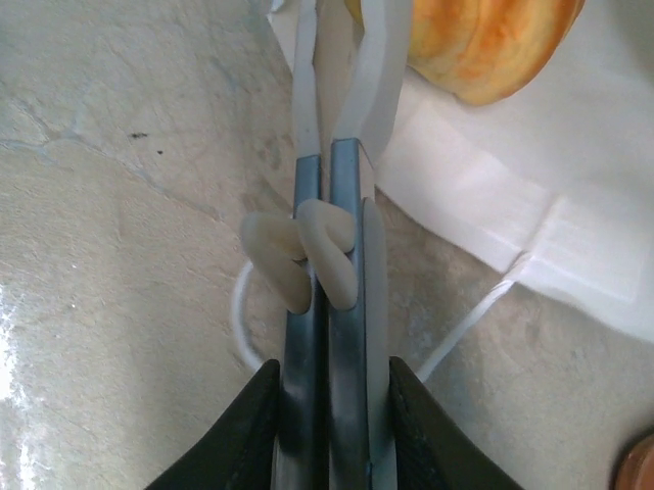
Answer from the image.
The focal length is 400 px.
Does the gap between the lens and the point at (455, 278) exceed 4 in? yes
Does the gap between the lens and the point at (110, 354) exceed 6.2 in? no
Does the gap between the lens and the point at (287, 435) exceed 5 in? no
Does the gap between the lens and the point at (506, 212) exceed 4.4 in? yes
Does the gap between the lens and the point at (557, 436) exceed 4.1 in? yes
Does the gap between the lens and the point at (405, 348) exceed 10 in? no
